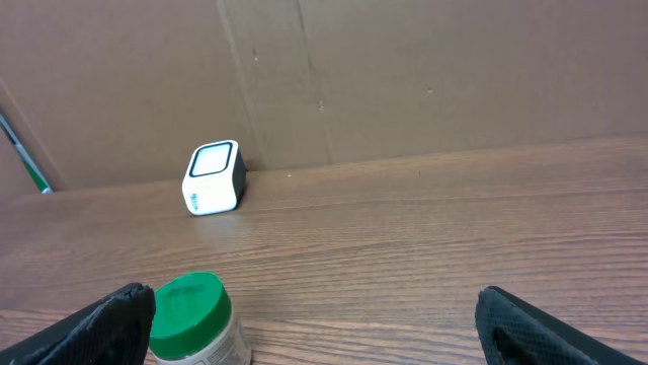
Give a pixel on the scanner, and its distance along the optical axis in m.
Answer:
(214, 176), 0.553 m

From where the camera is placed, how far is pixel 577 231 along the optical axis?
0.358m

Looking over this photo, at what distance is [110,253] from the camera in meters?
0.519

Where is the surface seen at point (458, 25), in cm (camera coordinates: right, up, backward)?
(21.4, 24.2, -50.8)

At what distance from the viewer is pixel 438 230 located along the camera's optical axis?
1.336 feet

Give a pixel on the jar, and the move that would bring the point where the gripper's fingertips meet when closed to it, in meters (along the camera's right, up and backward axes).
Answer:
[193,319], offset (-0.092, -0.066, -0.142)

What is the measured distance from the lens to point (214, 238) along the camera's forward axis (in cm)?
49.7

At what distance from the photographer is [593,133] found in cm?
53.9

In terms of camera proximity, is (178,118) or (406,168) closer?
(406,168)

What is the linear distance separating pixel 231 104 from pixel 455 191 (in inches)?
17.76

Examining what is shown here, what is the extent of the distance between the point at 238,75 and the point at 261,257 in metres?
0.369

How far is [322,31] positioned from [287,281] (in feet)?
1.347

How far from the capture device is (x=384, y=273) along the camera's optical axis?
0.361 metres

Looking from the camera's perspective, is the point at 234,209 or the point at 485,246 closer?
the point at 485,246

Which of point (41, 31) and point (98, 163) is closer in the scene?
point (41, 31)

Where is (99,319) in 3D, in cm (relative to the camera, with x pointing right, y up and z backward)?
(-4.8, -3.0, -7.0)

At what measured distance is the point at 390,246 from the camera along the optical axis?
0.400 metres

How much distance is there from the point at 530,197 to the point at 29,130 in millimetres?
1110

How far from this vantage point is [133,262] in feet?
1.587
